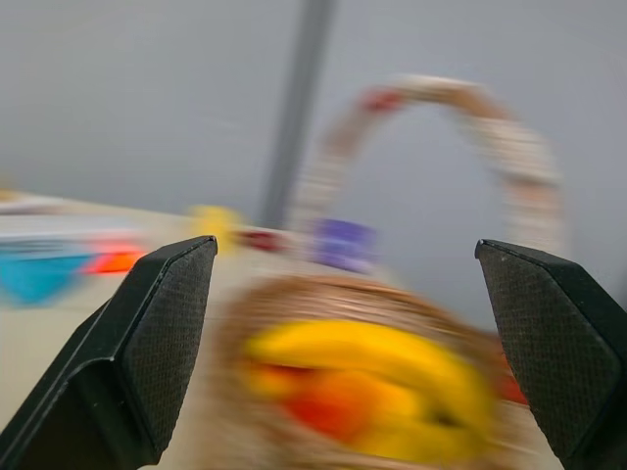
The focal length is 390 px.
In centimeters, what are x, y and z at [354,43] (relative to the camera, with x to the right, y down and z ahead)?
(9.2, -39.2, 78.8)

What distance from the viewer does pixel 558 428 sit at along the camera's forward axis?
0.224 ft

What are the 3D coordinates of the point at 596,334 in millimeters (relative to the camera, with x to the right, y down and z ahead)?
(45, 16, 60)

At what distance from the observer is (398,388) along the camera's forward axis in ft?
0.837

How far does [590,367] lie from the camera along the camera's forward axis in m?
0.062

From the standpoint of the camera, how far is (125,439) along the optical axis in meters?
0.062

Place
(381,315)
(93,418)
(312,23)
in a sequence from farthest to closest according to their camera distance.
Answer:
1. (312,23)
2. (381,315)
3. (93,418)

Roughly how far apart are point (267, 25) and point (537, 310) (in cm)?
83.7

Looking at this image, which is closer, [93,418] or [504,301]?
[93,418]

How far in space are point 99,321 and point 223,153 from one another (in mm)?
807

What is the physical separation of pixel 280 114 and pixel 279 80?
67 millimetres

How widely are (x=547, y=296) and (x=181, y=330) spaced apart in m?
0.071

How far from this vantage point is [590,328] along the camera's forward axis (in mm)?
61

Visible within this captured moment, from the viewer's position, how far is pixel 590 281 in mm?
69

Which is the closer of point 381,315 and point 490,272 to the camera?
point 490,272

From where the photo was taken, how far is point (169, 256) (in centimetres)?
7.7

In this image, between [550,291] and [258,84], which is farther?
[258,84]

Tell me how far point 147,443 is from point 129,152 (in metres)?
0.860

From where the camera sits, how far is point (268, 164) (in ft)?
2.786

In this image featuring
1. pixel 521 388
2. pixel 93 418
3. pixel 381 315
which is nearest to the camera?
pixel 93 418

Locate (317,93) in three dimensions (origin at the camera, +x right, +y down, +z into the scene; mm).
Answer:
(19, -297, 811)

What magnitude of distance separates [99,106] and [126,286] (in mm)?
876

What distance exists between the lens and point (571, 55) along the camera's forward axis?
2.596ft
